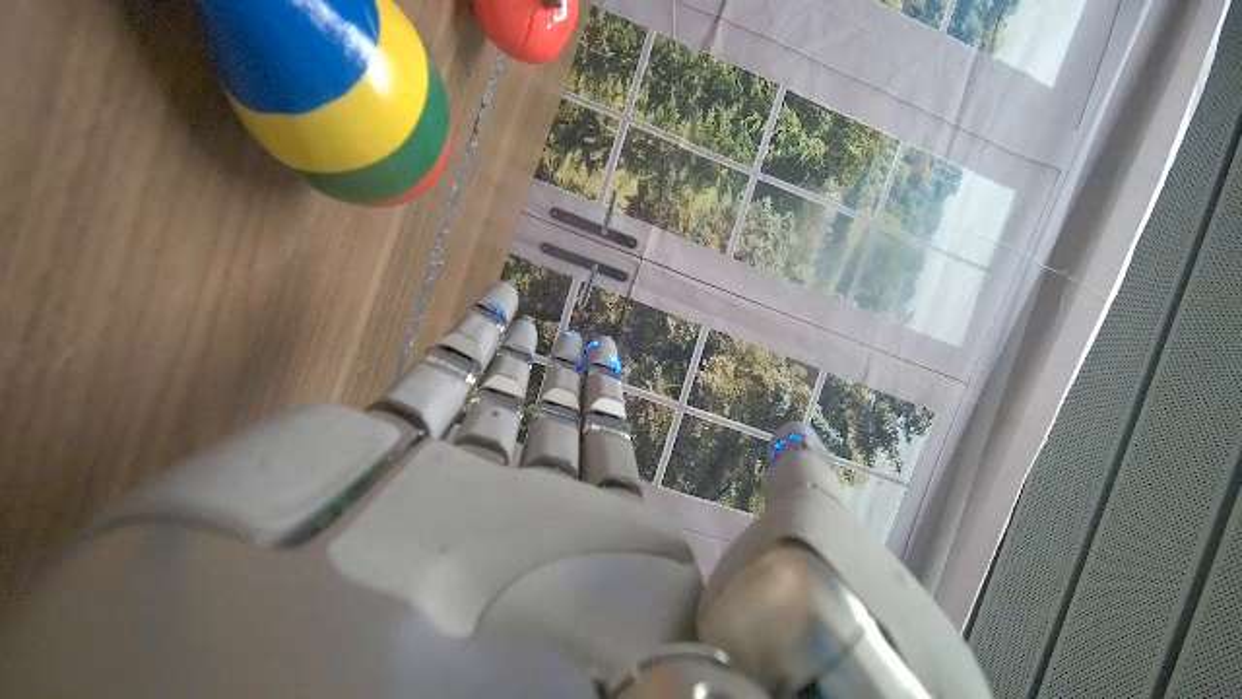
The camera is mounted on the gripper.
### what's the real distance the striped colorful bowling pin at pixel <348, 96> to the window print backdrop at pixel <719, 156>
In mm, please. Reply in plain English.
Roughly 576 millimeters.

